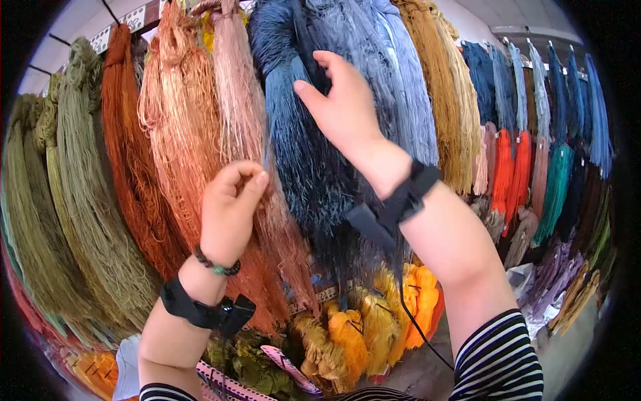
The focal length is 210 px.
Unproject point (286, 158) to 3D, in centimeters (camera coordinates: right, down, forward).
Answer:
(-3.7, -5.9, 27.5)

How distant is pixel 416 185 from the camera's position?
0.621 ft

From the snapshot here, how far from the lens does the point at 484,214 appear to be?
125.8 centimetres

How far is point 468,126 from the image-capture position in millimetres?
368

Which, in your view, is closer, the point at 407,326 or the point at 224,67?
the point at 224,67

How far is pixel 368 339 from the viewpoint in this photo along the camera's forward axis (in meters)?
0.581

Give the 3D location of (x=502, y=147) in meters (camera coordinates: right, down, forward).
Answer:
(1.377, -0.403, 0.974)

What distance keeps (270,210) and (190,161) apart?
14.4 centimetres

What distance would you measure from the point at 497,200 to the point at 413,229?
1645 mm

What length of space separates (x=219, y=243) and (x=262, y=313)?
0.893ft

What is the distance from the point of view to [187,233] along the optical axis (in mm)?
275

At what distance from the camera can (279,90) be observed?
0.238 meters

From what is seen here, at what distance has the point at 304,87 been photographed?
221 mm

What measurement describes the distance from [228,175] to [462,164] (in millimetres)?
511

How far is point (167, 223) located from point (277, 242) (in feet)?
0.651

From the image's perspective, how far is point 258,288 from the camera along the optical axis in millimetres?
368

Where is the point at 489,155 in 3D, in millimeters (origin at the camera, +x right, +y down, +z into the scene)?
(1408, -372, 1159)

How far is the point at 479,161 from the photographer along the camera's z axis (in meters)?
1.143

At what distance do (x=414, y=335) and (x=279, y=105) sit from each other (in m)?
0.900
